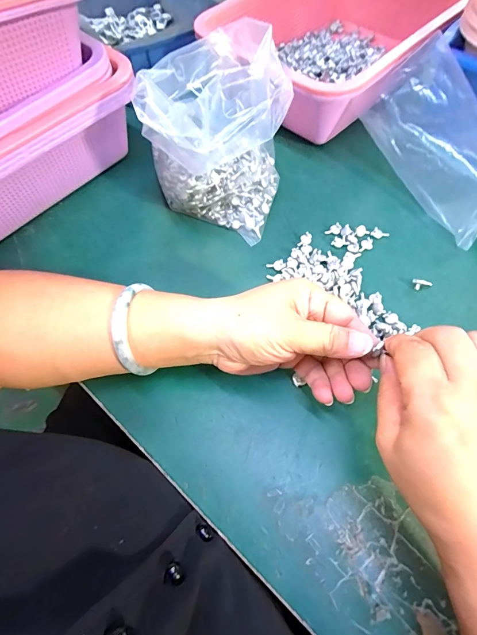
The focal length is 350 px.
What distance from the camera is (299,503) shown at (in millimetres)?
240

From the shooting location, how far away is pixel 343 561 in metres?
0.222

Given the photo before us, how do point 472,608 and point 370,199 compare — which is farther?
point 370,199

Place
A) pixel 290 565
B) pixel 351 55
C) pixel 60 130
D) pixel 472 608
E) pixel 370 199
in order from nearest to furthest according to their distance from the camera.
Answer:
pixel 472 608, pixel 290 565, pixel 60 130, pixel 370 199, pixel 351 55

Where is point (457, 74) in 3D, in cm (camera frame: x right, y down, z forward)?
(20.8, -23.1, 33.1)

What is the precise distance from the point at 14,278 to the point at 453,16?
50.9cm

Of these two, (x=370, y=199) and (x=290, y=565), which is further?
(x=370, y=199)

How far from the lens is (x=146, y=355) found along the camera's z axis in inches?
9.70

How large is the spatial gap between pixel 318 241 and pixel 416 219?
0.109 metres

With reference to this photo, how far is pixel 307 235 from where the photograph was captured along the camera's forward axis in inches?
13.63

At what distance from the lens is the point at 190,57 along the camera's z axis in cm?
33.1

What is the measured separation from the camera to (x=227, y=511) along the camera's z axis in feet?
0.788

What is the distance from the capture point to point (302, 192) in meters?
0.378

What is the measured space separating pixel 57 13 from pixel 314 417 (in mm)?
372

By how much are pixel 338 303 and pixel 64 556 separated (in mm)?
204

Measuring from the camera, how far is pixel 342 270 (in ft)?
1.057

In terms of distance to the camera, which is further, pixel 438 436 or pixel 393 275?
pixel 393 275

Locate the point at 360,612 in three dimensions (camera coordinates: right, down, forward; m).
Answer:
(0.074, 0.179, 0.210)

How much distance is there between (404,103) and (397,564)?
0.391 m

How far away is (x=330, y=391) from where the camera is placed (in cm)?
23.9

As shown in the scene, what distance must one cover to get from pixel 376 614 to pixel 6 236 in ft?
1.454

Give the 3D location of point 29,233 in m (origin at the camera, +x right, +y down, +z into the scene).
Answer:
(-0.221, -0.089, 0.367)

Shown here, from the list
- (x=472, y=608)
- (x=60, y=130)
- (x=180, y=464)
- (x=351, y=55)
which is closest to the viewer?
(x=472, y=608)
